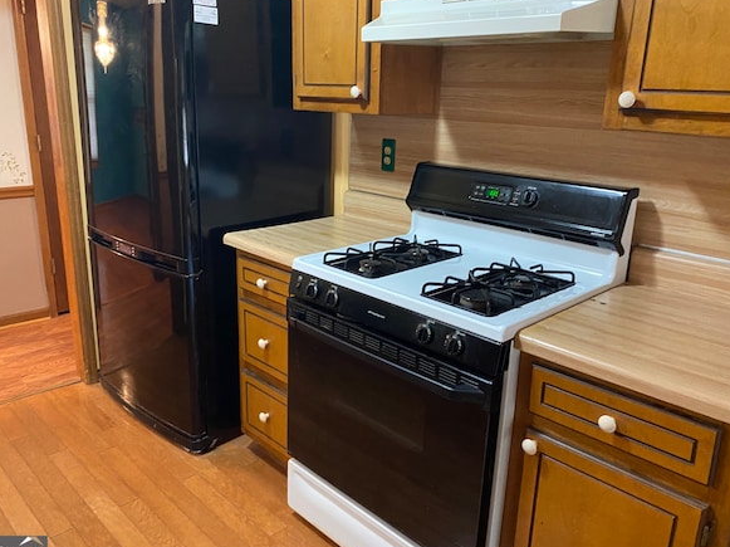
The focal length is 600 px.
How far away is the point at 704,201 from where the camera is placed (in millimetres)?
1580

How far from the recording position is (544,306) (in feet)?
4.76

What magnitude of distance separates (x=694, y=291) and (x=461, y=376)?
28.7 inches

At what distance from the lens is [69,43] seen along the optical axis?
2555mm

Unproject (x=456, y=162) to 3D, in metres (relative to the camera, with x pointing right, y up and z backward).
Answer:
(0.32, 0.39, -2.10)

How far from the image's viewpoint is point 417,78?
2013mm

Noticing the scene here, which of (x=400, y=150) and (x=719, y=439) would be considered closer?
(x=719, y=439)

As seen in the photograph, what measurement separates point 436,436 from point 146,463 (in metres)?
1.36

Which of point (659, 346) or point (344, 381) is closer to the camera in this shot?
point (659, 346)

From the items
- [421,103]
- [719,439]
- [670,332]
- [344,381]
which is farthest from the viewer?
[421,103]

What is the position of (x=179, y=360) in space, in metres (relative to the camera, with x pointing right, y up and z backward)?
(-0.71, -0.33, -2.31)

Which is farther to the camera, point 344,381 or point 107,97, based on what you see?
point 107,97

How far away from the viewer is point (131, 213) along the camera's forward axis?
2.31 m

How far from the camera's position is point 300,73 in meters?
2.13

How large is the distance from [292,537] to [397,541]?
0.46 meters

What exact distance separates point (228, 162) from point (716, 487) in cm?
174

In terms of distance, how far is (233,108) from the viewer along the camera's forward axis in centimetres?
214

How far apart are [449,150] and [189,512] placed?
1544 mm

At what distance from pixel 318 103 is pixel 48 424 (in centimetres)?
178

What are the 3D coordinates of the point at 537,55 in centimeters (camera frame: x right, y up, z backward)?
(52, 66, -182)

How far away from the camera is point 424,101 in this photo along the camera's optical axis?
6.76 ft

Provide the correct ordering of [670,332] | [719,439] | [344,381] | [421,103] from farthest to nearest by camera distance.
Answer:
[421,103], [344,381], [670,332], [719,439]

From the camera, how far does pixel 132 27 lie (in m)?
2.07
